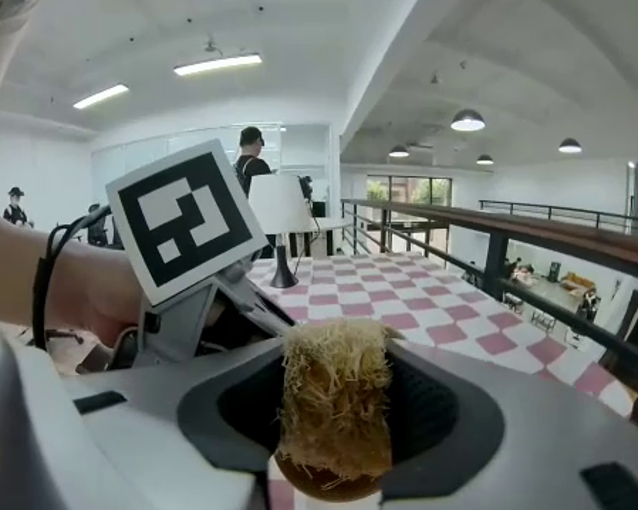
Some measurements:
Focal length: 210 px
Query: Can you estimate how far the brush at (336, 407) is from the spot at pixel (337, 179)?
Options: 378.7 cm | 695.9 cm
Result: 378.7 cm
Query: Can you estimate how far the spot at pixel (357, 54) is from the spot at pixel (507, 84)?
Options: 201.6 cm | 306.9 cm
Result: 306.9 cm
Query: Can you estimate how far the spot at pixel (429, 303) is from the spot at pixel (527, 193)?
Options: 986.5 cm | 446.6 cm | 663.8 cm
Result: 663.8 cm
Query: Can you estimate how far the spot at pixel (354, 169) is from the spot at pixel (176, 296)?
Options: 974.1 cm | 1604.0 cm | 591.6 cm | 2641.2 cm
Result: 591.6 cm
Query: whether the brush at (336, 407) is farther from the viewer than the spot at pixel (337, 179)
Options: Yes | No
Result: No
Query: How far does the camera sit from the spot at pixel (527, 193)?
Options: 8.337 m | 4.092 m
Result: 4.092 m
